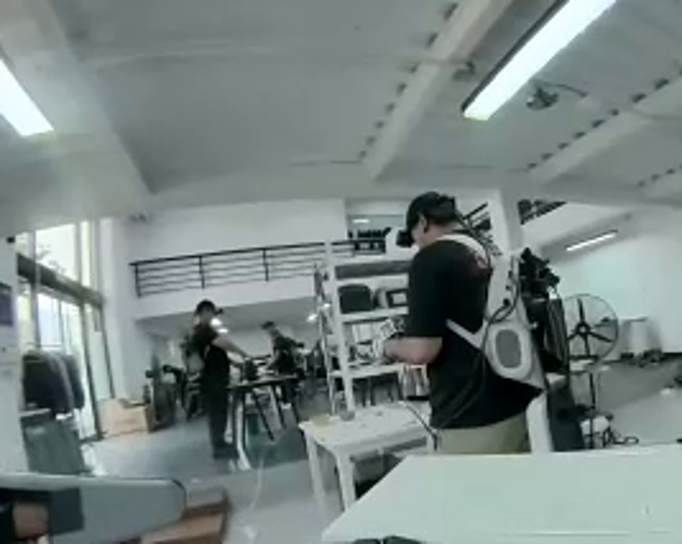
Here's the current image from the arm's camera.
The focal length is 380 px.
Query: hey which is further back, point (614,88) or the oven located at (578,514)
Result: point (614,88)
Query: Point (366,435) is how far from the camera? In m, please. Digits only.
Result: 1.78
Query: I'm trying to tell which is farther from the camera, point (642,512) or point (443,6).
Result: point (443,6)
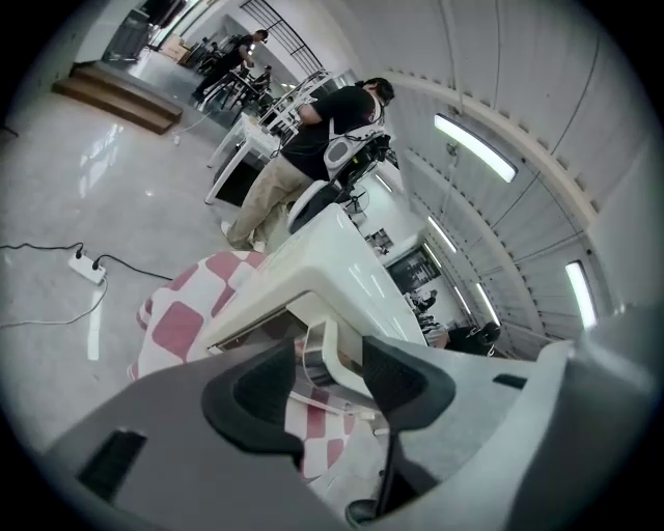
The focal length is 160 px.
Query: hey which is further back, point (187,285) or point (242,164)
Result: point (242,164)
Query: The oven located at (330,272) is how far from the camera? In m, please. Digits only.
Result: 0.10
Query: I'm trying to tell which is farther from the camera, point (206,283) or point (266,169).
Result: point (266,169)
